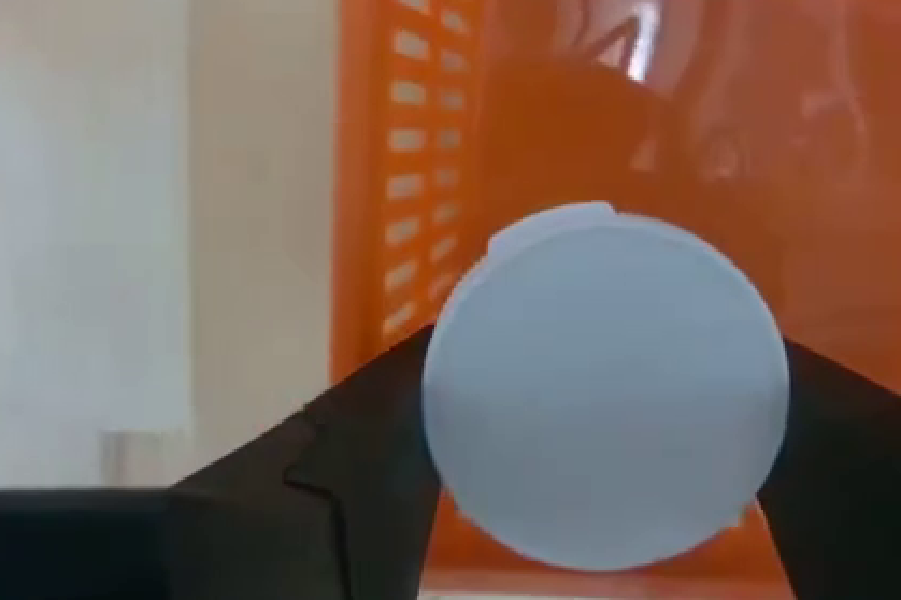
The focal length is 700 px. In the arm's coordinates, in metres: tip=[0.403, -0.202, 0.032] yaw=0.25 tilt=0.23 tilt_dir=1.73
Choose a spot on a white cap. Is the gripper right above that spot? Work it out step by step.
White cap: pixel (605, 377)
Spot straight below the gripper: (593, 350)
Error right in the picture ~ -0.002 m
Error up in the picture ~ 0.005 m, after correcting for the viewing angle (in raw pixels, the point is below the landing spot)
Picture right, in the arm's axes = (cos(yaw), sin(yaw)) = (cos(0.25), sin(0.25)) = (0.969, 0.247)
Picture up, in the arm's axes = (-sin(yaw), cos(yaw)) = (-0.247, 0.969)
Move = error right * picture right + error up * picture up = -0.002 * (0.969, 0.247) + 0.005 * (-0.247, 0.969) = (-0.003, 0.004) m
New position = tip + move = (0.403, -0.202) + (-0.003, 0.004) = (0.400, -0.198) m
Length of the move = sqrt((-0.003)**2 + 0.004**2) = 0.005 m
Lined up (within 0.02 m)? 0.005 < 0.02, so yes
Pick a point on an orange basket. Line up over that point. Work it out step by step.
Orange basket: pixel (831, 46)
Spot straight below the gripper: (593, 350)
Error right in the picture ~ 0.052 m
Error up in the picture ~ 0.053 m
Picture right, in the arm's axes = (cos(yaw), sin(yaw)) = (cos(0.25), sin(0.25)) = (0.969, 0.247)
Picture up, in the arm's axes = (-sin(yaw), cos(yaw)) = (-0.247, 0.969)
Move = error right * picture right + error up * picture up = 0.052 * (0.969, 0.247) + 0.053 * (-0.247, 0.969) = (0.037, 0.064) m
New position = tip + move = (0.403, -0.202) + (0.037, 0.064) = (0.440, -0.138) m
Length of the move = sqrt(0.037**2 + 0.064**2) = 0.074 m
Lined up before the move (within 0.02 m)? 0.074 >= 0.02, so no
